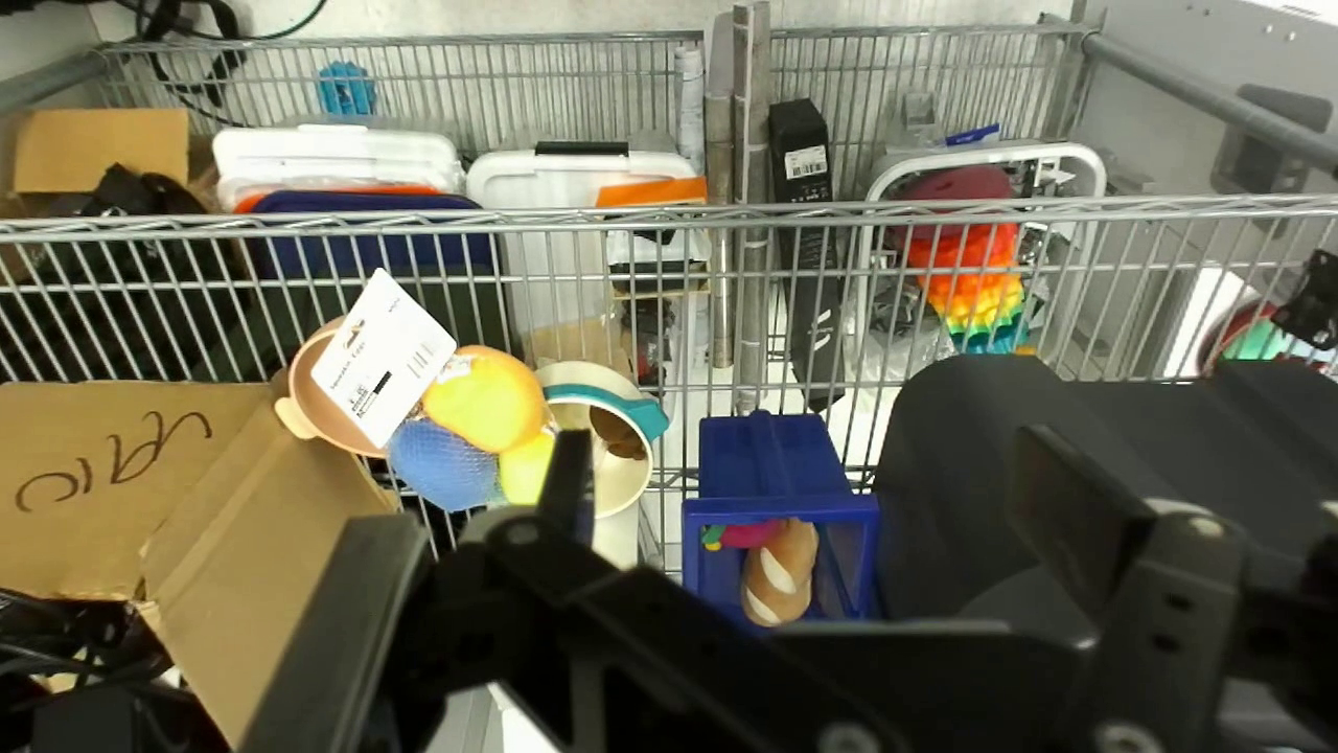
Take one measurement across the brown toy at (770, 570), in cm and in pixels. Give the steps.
Physical size ~ 5.7 cm
Opposite edges: (744, 567), (810, 576)
Size in the image = sqrt((810 - 744)**2 + (576 - 567)**2) = 67 px
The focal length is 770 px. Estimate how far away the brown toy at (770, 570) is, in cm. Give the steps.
Depth = focal length * physical size / size in the image = 770 * 5.7 / 67 = 65.5 cm
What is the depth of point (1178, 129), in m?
0.850
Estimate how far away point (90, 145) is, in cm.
89.4
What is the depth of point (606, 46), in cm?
105.4
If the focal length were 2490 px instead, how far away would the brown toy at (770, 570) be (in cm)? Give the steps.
Depth = focal length * physical size / size in the image = 2490 * 5.7 / 67 = 211.8 cm
